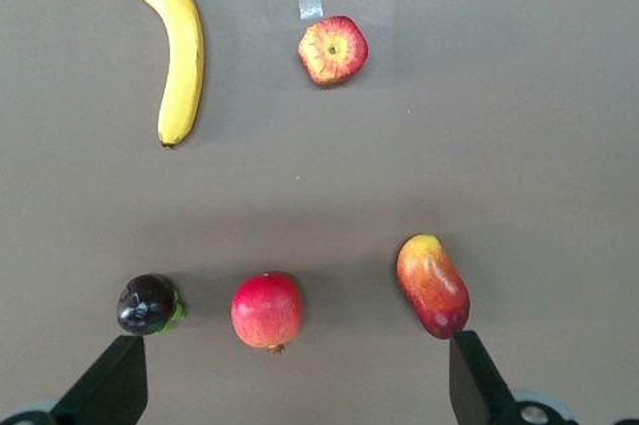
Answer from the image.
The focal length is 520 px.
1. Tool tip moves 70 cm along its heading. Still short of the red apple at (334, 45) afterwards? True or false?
false
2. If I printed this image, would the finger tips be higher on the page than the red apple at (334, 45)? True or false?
false
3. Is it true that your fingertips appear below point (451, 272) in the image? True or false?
true
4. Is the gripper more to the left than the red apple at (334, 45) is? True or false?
true
